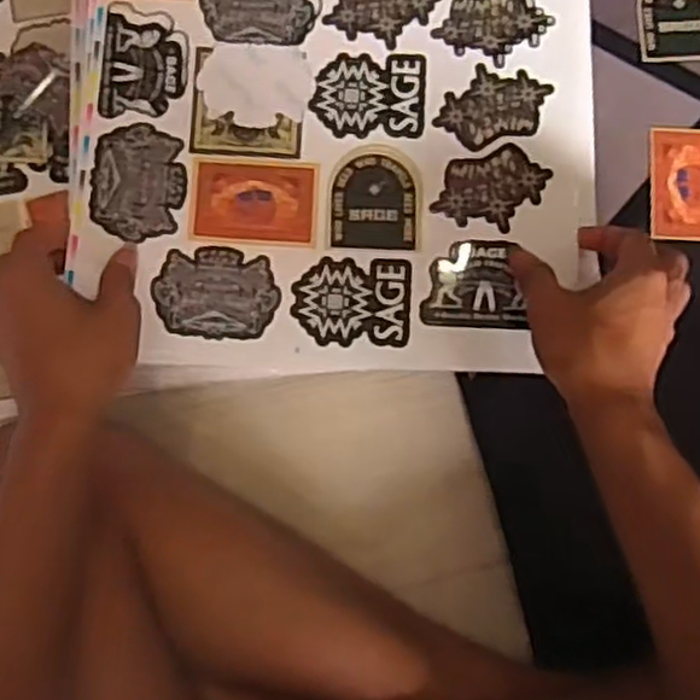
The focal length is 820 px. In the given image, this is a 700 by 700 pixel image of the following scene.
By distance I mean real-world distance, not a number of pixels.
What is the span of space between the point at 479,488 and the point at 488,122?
0.794 ft

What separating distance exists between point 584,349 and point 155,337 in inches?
10.07

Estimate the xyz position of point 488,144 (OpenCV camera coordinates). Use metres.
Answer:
(0.090, -0.136, 0.529)

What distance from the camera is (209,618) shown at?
0.47m

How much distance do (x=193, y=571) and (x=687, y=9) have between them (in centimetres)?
50.7

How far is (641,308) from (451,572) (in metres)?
0.23

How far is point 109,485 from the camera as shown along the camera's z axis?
451mm

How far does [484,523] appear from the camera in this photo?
0.56m

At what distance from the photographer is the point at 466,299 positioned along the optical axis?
53.0 cm

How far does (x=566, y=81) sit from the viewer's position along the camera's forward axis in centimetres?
53.3

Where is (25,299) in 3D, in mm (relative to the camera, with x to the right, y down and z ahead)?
(-176, -29, 445)

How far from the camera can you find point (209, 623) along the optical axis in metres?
0.47

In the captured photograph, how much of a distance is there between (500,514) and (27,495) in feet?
0.99

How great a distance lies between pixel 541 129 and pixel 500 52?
59mm

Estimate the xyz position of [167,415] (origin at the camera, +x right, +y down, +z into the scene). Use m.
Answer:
(-0.124, 0.042, 0.562)

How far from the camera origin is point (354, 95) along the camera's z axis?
1.766ft

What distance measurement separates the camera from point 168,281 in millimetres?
518

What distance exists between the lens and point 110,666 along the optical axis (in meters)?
0.44
